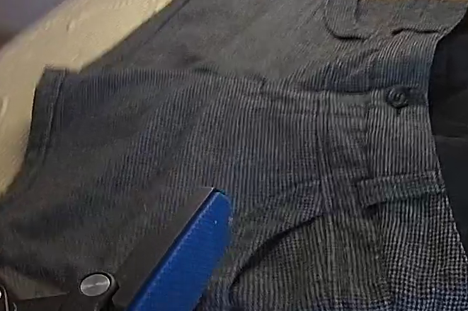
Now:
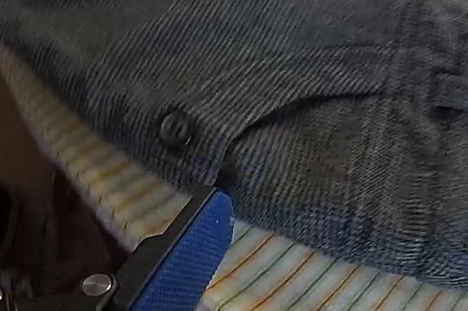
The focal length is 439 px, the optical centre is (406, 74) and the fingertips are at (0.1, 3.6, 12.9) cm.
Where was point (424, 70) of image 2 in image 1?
[347, 184]
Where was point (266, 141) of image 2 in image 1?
[254, 278]
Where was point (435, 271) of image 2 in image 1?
out of view
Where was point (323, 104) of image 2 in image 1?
[284, 238]
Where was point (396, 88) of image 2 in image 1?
[332, 206]
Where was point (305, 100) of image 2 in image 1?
[270, 240]
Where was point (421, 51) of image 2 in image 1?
[340, 172]
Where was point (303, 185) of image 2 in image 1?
[291, 298]
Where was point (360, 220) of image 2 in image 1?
[339, 306]
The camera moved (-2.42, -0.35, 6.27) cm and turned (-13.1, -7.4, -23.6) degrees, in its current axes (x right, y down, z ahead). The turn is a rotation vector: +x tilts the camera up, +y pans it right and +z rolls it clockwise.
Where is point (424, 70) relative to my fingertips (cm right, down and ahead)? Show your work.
Match in image 1: (347, 184)
Lens distortion: too large to triangulate
Depth ~ 22.6 cm
Right of the camera = (x - centre x) * depth / focal length = (424 - 406) * 22.6 / 439 = 0.9 cm
Down from the camera = (y - centre y) * depth / focal length = (70 - 74) * 22.6 / 439 = -0.2 cm
From the fingertips = (right, down, depth) - fingertips = (0.9, -0.2, 22.6) - (0.1, 3.6, 12.9) = (0.8, -3.8, 9.7) cm
Between the fingers? no
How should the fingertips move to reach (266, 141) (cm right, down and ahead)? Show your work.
Match in image 1: (254, 278)
Lens distortion: too large to triangulate
Depth ~ 18.0 cm
Right of the camera ~ -6.0 cm
Down from the camera ~ 2.9 cm
From the fingertips = (right, down, depth) - fingertips = (-6.0, 2.9, 18.0) - (0.1, 3.6, 12.9) = (-6.1, -0.7, 5.1) cm
Between the fingers? no
